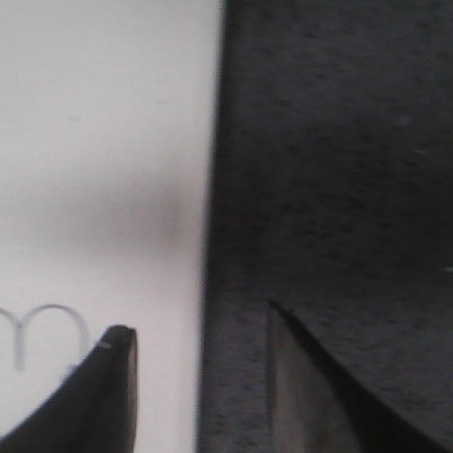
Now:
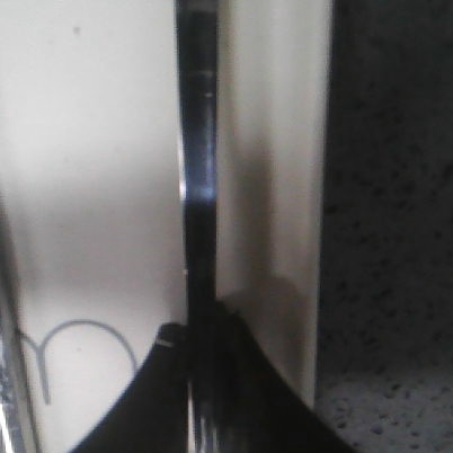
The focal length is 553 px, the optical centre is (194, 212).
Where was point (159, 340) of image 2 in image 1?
on the gripper
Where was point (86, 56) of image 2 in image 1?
[70, 133]
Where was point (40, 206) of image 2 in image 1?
[31, 224]
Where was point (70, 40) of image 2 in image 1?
[61, 123]
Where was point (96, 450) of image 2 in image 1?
on the gripper
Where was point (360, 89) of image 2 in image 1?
[228, 159]
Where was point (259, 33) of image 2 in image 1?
[171, 124]
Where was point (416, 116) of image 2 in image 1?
[261, 176]
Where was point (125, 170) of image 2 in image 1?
[88, 202]
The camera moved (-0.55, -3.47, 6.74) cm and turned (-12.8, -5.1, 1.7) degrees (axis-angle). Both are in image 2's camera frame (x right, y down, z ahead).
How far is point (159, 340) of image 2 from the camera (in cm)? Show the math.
In image 1: it moves with the camera, so can't triangulate
Estimated depth ~ 10.4 cm
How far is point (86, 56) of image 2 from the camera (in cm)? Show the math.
In image 1: (70, 133)
Lens distortion: small
Without the rotation = (70, 133) rotated by (12.8, 5.1, -1.7) degrees = (111, 6)
Shift in y = 6 - 56 = -50 px
Pixels from centre = 6 - 212 = -206 px
Depth = (focal length * move down - pixels from centre * move ahead) / shift = (553 * (-3.47) - (-206) * 6.74) / (-50) = (-1918.91 - (-1388.44)) / (-50) = -530.47 / (-50) = 10.6 cm
